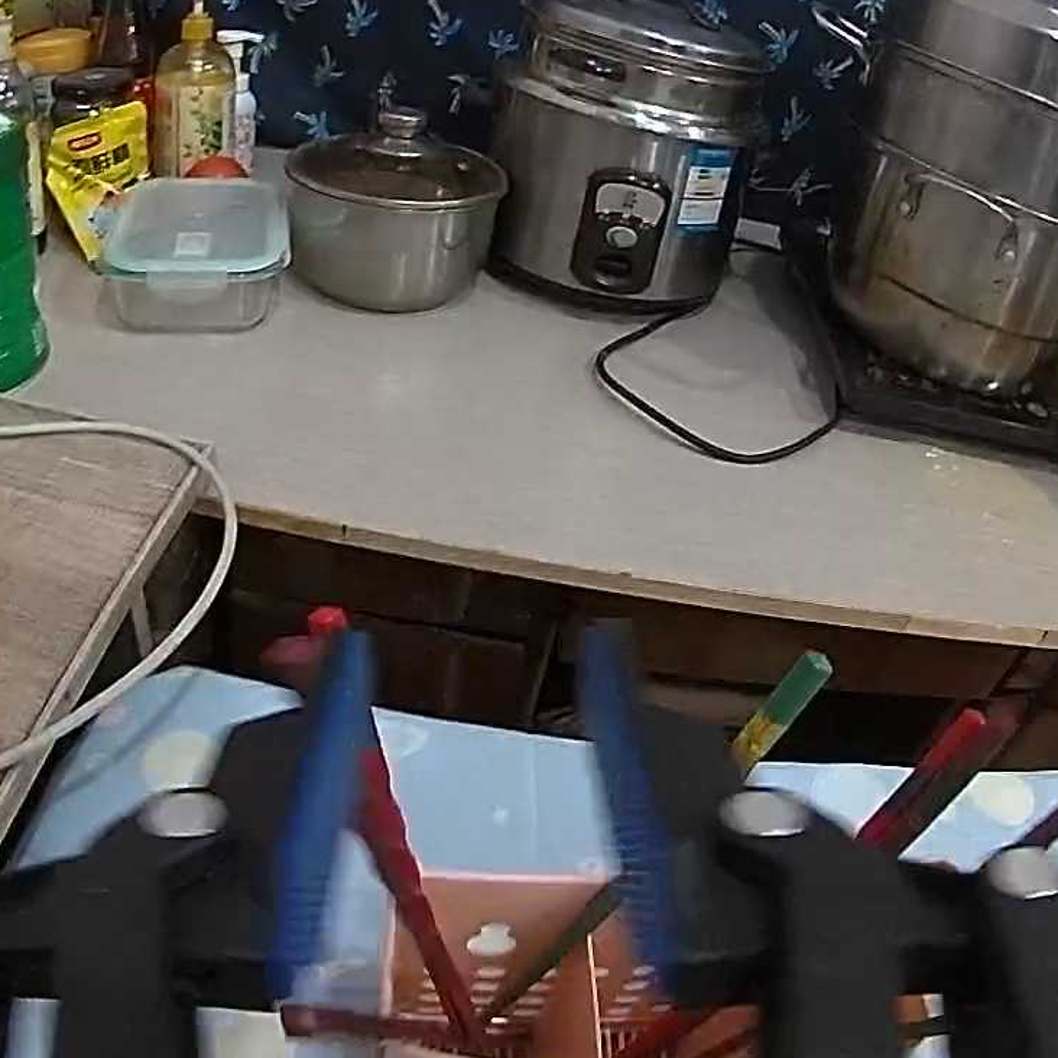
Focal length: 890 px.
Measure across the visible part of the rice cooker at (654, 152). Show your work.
Physical span ≈ 22.9 cm
Edges: (494, 138), (751, 161)
Span in pixels = √((751 - 494)² + (161 - 138)²) = 258 px
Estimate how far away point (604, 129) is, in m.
0.697
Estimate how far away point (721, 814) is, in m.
0.077
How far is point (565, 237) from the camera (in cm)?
74.9
